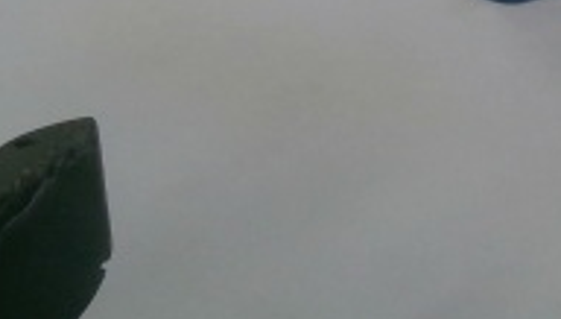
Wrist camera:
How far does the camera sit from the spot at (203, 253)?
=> 19.0 cm
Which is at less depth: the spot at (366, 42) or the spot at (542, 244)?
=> the spot at (542, 244)
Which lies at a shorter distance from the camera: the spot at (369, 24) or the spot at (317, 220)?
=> the spot at (317, 220)
